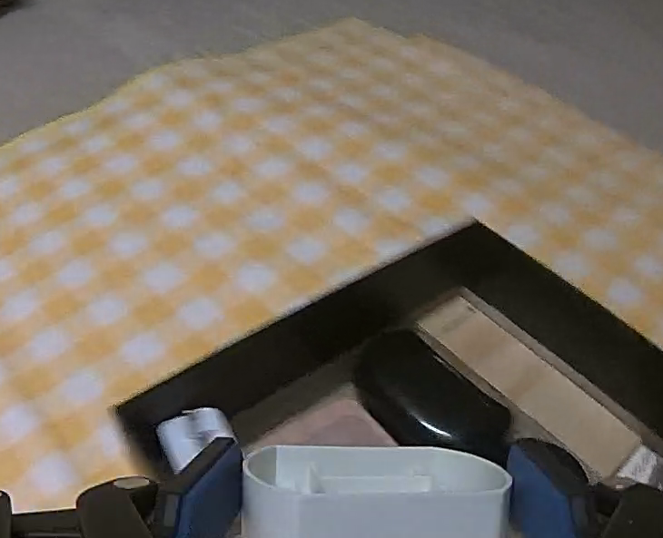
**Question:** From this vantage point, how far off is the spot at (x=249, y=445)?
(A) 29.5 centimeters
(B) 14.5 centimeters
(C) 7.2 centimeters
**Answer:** A

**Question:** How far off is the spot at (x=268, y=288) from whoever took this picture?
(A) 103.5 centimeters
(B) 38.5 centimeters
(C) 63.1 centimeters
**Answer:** B

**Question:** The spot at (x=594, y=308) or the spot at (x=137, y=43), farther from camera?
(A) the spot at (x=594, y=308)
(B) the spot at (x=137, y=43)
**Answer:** B

